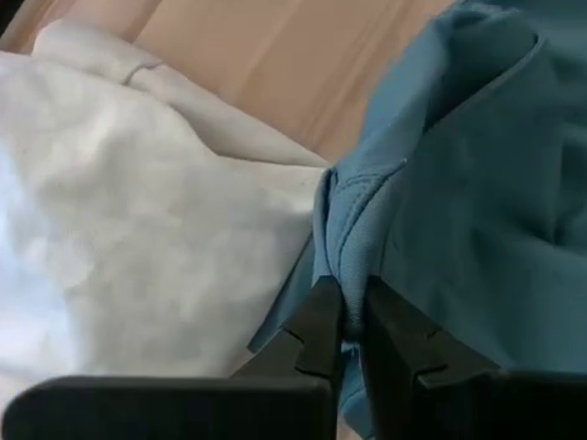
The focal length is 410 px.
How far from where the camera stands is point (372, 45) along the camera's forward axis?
0.267 metres

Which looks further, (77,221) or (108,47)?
(108,47)

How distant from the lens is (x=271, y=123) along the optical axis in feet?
0.902

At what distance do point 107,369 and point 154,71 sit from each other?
6.95 inches

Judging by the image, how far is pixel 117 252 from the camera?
0.218 m

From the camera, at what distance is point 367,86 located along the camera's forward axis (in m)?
0.266

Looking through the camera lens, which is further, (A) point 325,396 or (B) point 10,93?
(B) point 10,93

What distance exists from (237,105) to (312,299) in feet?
0.715

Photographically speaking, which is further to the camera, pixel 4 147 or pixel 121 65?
pixel 121 65

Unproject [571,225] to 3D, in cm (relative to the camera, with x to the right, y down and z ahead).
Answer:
(15.6, 0.3, 22.1)

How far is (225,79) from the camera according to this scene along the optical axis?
0.282 meters

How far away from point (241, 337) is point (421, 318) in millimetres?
181

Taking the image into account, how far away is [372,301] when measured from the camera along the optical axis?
0.086 m

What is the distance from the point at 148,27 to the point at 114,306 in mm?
197

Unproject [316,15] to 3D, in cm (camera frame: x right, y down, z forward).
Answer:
(1.5, -13.6, 27.5)

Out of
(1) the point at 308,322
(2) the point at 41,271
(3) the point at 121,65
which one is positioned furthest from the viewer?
(3) the point at 121,65

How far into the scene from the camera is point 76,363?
8.33 inches

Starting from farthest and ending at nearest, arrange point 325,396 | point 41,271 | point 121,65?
point 121,65, point 41,271, point 325,396

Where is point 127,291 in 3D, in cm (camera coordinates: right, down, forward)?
(-8.7, 3.7, 21.7)

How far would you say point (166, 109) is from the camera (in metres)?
0.233

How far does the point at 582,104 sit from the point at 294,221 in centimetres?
17.8

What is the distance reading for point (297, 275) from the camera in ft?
0.825

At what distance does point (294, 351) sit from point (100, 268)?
0.180 meters
